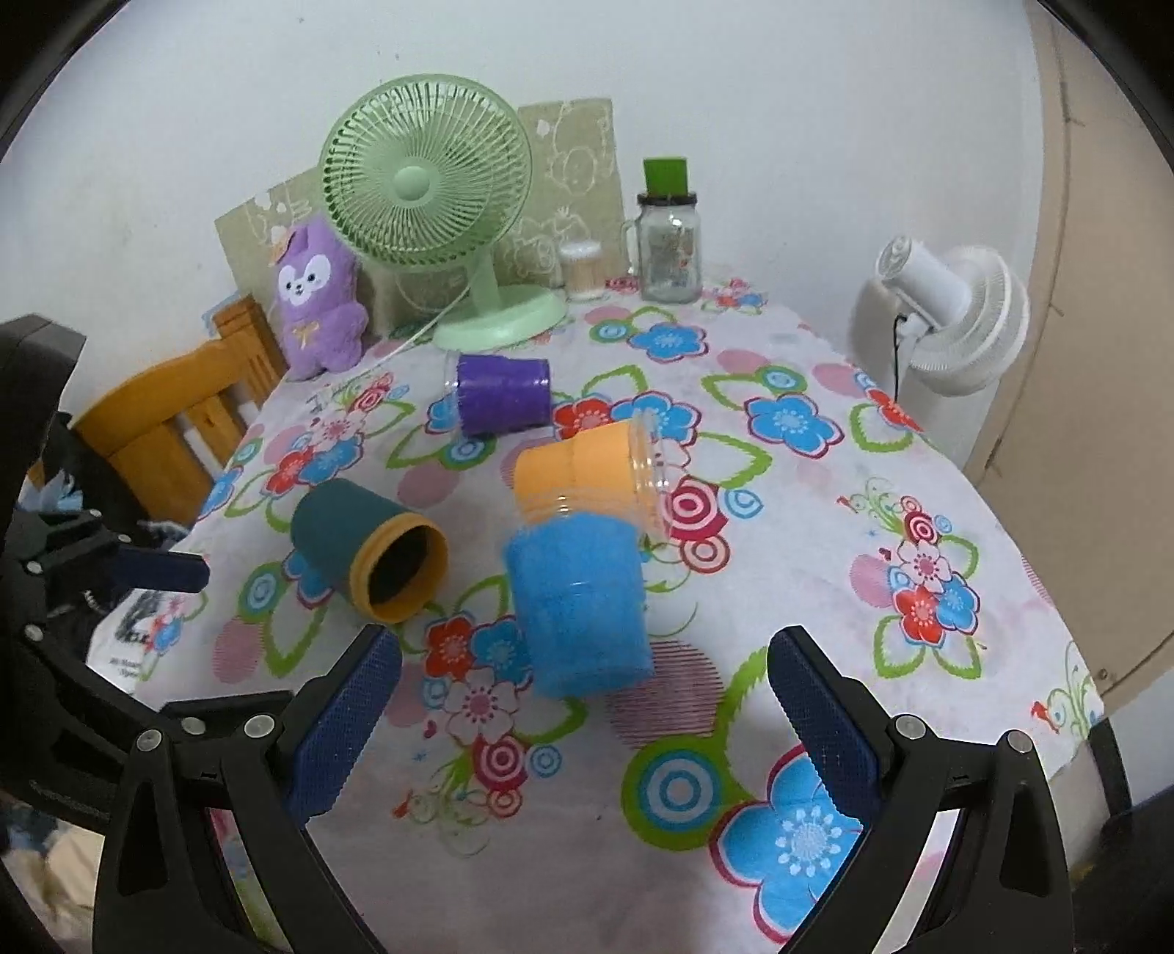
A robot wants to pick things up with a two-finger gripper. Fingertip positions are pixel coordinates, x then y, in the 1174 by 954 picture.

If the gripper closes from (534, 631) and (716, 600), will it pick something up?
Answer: No

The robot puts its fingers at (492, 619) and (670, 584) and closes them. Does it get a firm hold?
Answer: Yes

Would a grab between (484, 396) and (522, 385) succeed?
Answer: No

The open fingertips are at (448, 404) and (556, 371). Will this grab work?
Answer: Yes

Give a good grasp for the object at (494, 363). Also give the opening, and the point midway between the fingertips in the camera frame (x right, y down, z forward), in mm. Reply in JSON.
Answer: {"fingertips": [[449, 412], [555, 371]], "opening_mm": 90, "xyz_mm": [-63, -87, 343]}

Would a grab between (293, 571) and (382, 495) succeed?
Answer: Yes

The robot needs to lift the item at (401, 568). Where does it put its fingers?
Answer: [[317, 603], [405, 504]]

